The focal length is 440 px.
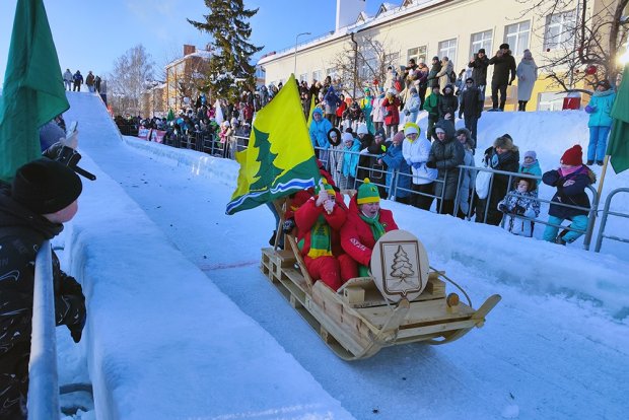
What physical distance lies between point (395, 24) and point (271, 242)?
22021 mm

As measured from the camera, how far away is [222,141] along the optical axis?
1540 centimetres

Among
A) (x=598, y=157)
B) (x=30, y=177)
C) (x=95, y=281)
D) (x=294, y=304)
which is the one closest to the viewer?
(x=30, y=177)

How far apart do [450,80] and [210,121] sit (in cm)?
1107

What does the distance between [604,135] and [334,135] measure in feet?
18.2

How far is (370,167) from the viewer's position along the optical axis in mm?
7965

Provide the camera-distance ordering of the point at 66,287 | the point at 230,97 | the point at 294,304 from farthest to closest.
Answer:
the point at 230,97, the point at 294,304, the point at 66,287

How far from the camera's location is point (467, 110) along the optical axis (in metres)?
10.6

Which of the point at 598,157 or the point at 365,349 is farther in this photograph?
the point at 598,157

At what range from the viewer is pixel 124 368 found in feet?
5.72

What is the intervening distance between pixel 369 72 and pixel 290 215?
73.1ft

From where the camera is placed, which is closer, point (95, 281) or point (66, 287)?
point (66, 287)

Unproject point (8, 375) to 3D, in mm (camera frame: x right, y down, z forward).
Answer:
(-1353, 734, 1930)

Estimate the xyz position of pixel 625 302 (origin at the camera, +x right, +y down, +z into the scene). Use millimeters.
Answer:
(2462, 735, 3455)

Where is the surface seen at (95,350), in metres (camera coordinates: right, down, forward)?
(-1.02, 0.66, 2.04)

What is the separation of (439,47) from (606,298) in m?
20.5

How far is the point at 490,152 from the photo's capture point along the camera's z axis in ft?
23.0

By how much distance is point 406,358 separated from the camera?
9.99 ft

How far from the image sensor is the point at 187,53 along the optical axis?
5516 cm

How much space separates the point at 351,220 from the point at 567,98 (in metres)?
13.7

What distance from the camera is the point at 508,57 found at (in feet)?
37.7

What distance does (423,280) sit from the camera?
2930 millimetres

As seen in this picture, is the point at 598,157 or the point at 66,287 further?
the point at 598,157
